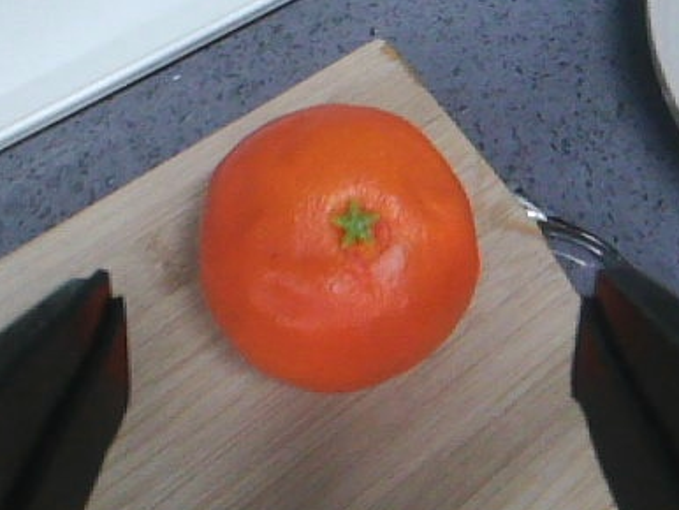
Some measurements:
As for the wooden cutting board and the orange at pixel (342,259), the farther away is the wooden cutting board.
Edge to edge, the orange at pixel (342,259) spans 6.7 cm.
